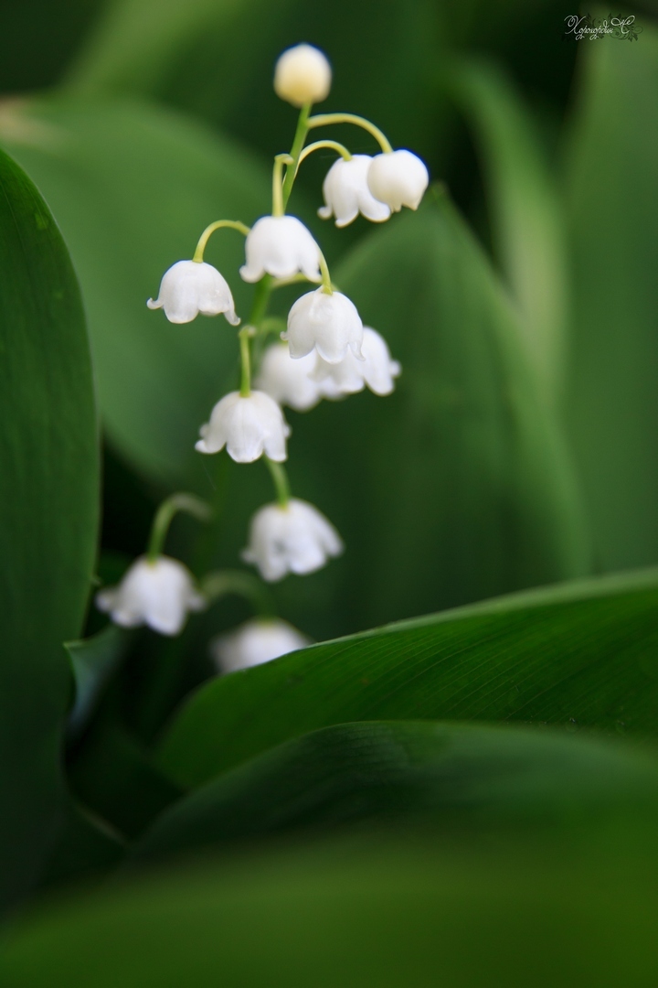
Q: gripper aperture needed for the green leaf at (x=429, y=446)?
A. 44 mm
B. 13 mm
C. 24 mm
D. 7 mm
A: A.
Q: The green leaf at (x=429, y=446) or the green flower stem at (x=296, y=151), farther from camera?
A. the green leaf
B. the green flower stem
A: A.
Q: need distance the light green stem joint at (x=168, y=516) to the green flower stem at (x=296, y=151)
A. 108 mm
B. 53 mm
C. 76 mm
D. 37 mm
A: D.
